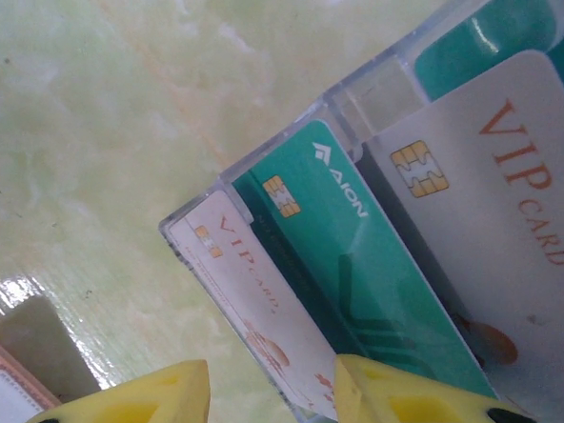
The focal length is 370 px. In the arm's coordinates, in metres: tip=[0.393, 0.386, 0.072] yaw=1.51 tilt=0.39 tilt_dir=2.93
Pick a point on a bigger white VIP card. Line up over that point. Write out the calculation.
Bigger white VIP card: at (491, 191)
Spot straight below the gripper: (265, 335)
Offset right in the picture ≈ 0.038 m
Offset up in the picture ≈ 0.043 m
Picture right, in the arm's axes = (cos(yaw), sin(yaw)) = (cos(1.51), sin(1.51)) = (0.061, 0.998)
Picture up, in the arm's axes = (-sin(yaw), cos(yaw)) = (-0.998, 0.061)
Move = offset right × picture right + offset up × picture up = 0.038 × (0.061, 0.998) + 0.043 × (-0.998, 0.061) = (-0.041, 0.041) m
New position = tip + move = (0.393, 0.386) + (-0.041, 0.041) = (0.352, 0.427) m
Length of the move = √((-0.041)² + 0.041²) = 0.058 m
Lined up to begin with (within 0.02 m)? 0.058 ≥ 0.02, so no
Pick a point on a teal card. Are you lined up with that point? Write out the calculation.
Teal card: at (338, 247)
Spot straight below the gripper: (265, 335)
Offset right in the picture ≈ 0.017 m
Offset up in the picture ≈ 0.031 m
Picture right, in the arm's axes = (cos(yaw), sin(yaw)) = (cos(1.51), sin(1.51)) = (0.061, 0.998)
Picture up, in the arm's axes = (-sin(yaw), cos(yaw)) = (-0.998, 0.061)
Move = offset right × picture right + offset up × picture up = 0.017 × (0.061, 0.998) + 0.031 × (-0.998, 0.061) = (-0.030, 0.019) m
New position = tip + move = (0.393, 0.386) + (-0.030, 0.019) = (0.363, 0.405) m
Length of the move = √((-0.030)² + 0.019²) = 0.036 m
Lined up (within 0.02 m)? 0.036 ≥ 0.02, so no
